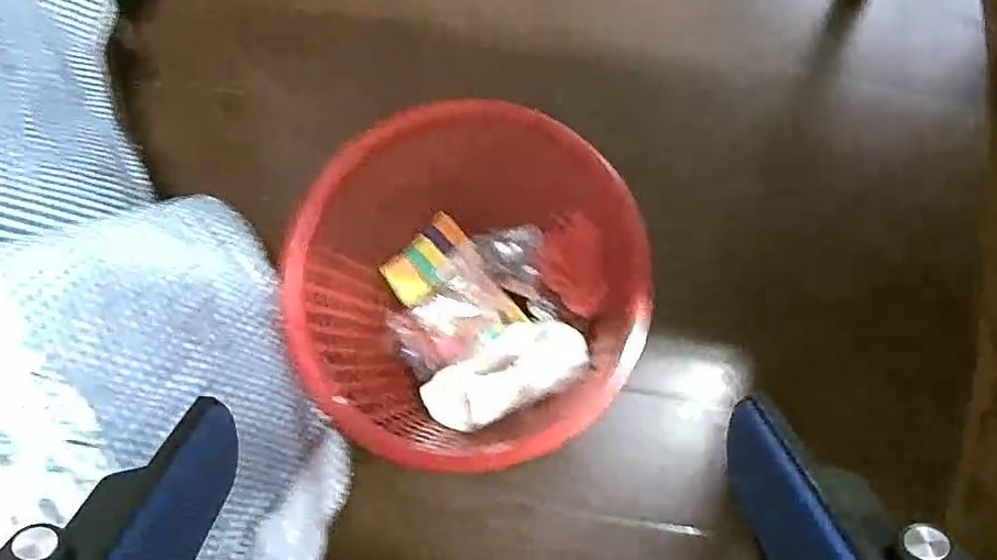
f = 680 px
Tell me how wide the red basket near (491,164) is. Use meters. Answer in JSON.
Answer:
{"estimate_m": 0.207}
